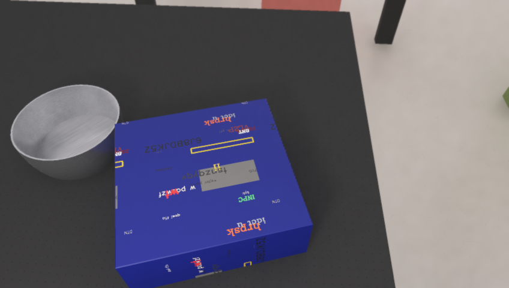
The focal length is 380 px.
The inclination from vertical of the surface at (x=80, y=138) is 90°.
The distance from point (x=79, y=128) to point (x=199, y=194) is 24.4 centimetres.
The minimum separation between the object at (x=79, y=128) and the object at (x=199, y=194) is 0.5 centimetres.
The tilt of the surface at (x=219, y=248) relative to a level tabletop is 89°.
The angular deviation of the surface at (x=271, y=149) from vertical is 90°.
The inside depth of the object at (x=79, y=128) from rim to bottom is 4.9 centimetres.
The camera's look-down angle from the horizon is 50°.
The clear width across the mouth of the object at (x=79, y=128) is 12.5 centimetres.
